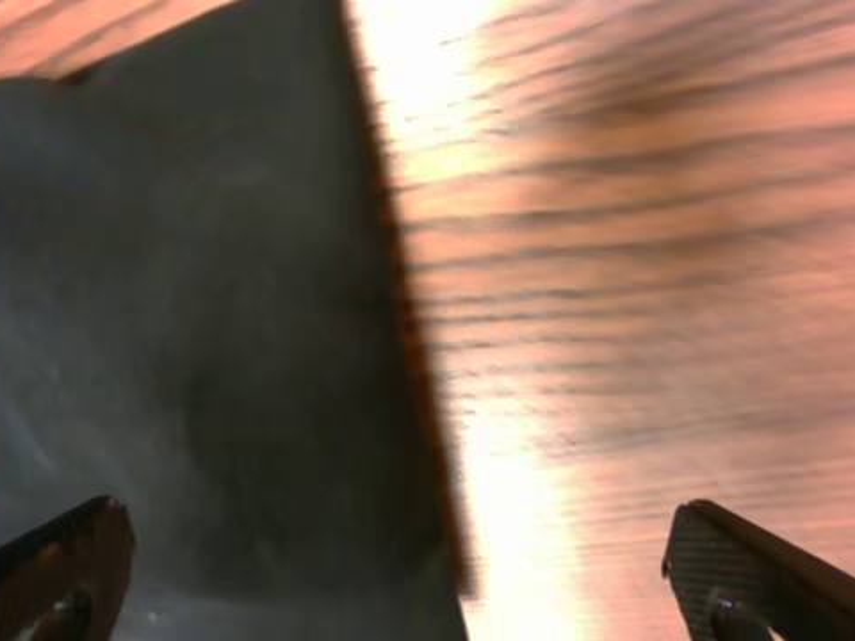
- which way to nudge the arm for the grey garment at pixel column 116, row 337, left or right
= left
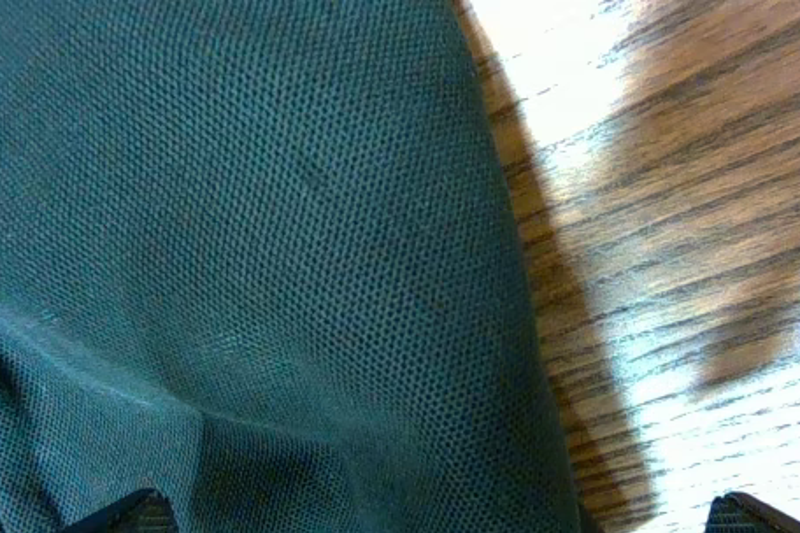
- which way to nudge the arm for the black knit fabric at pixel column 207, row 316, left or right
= left
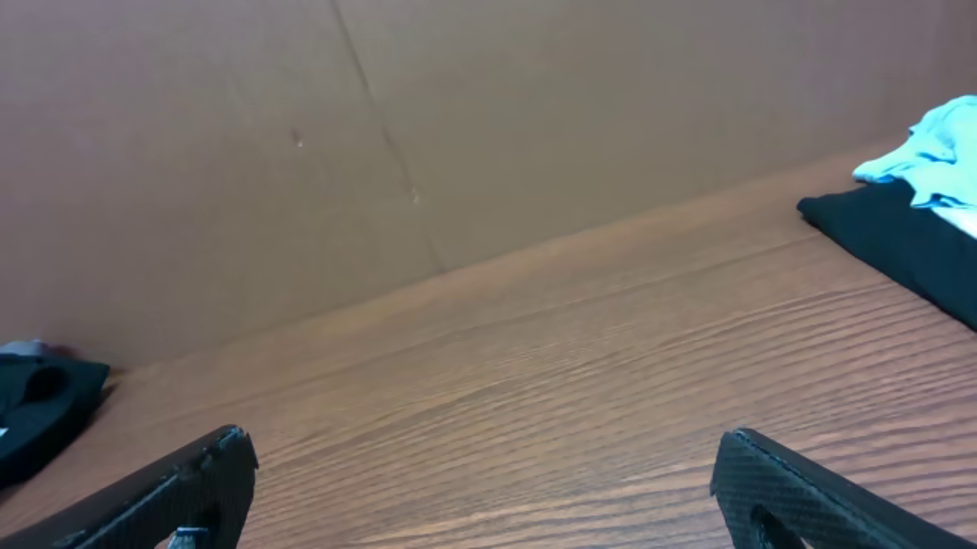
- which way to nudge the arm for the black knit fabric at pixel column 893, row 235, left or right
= right
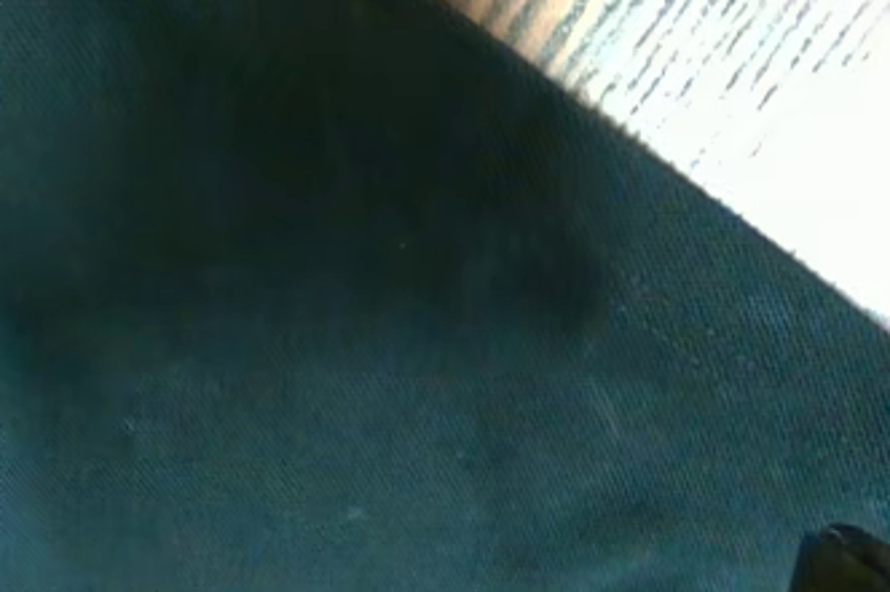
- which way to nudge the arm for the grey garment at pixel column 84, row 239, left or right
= left
